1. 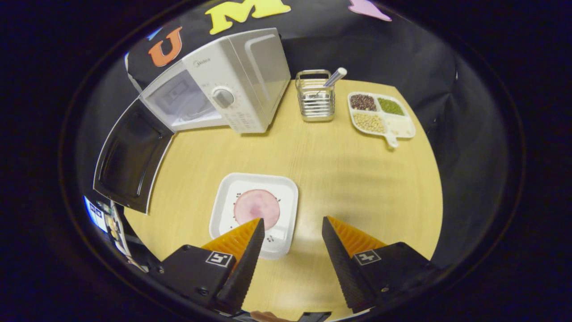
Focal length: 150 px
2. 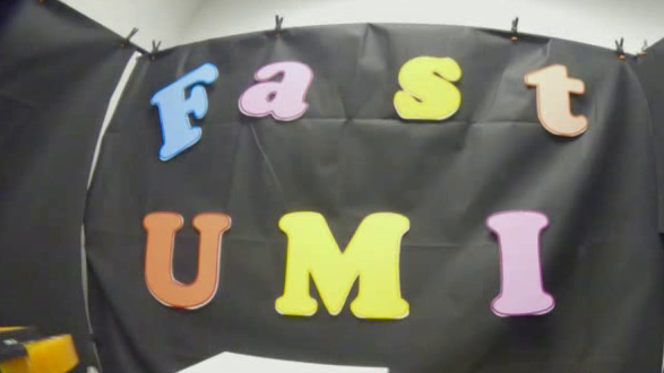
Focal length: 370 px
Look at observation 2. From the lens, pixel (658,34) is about 0.972 m away.
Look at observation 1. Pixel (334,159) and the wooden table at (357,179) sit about 0.058 m from each other.
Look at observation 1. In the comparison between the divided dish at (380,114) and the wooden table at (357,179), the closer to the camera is the wooden table.
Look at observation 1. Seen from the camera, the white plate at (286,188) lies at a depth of 0.235 m.
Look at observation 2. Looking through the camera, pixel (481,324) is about 0.761 m away.
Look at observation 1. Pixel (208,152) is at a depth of 0.326 m.
